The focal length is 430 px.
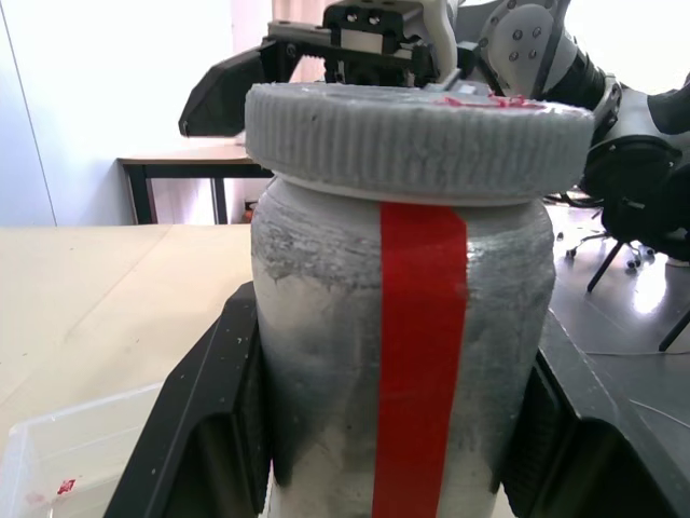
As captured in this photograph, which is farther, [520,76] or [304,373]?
[520,76]

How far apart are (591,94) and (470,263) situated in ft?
0.934

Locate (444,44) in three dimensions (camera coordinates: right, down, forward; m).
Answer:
(0.043, -0.093, 0.180)

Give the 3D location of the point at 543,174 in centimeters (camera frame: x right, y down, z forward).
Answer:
(2.7, -1.2, 5.7)

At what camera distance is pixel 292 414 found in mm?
66

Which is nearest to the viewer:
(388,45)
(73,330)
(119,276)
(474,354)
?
(474,354)

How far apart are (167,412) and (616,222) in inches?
13.95

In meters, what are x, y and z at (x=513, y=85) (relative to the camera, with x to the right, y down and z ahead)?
(0.103, -0.107, 0.258)

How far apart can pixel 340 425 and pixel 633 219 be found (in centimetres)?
33.5

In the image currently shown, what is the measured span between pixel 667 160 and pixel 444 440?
0.313m

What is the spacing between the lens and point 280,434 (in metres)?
0.069

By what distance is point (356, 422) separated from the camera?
0.060 m

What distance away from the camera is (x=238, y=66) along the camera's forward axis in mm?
172

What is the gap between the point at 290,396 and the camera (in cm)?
6.4

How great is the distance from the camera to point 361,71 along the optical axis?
0.629 feet

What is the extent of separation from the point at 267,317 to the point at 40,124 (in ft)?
3.370

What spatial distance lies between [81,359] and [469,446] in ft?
1.174

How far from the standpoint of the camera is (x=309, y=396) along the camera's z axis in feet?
0.204

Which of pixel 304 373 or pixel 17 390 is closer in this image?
pixel 304 373

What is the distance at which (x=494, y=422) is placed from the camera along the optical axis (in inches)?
2.46

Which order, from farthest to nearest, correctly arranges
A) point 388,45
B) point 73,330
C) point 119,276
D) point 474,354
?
point 119,276 > point 73,330 > point 388,45 > point 474,354

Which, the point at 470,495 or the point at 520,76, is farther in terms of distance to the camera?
the point at 520,76

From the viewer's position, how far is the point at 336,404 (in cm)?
6.0
